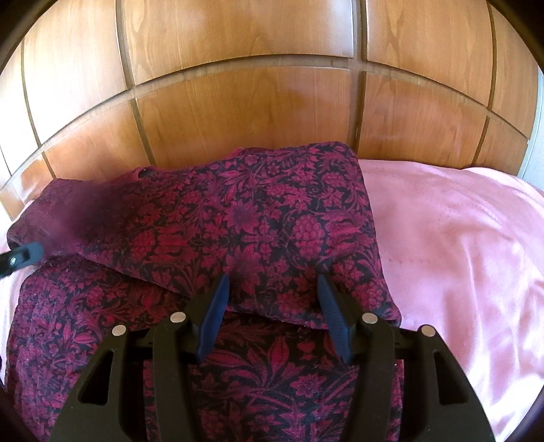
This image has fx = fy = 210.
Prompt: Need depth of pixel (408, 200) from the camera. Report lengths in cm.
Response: 20.5 cm or so.

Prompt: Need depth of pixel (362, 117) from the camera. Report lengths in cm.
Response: 29.4 cm or so.

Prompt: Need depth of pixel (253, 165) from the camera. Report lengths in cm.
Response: 17.1 cm or so.

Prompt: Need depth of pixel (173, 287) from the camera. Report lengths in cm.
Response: 12.0 cm or so.

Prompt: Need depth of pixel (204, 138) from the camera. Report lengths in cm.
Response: 32.4 cm or so.

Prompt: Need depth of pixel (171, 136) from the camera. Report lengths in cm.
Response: 31.6 cm or so.

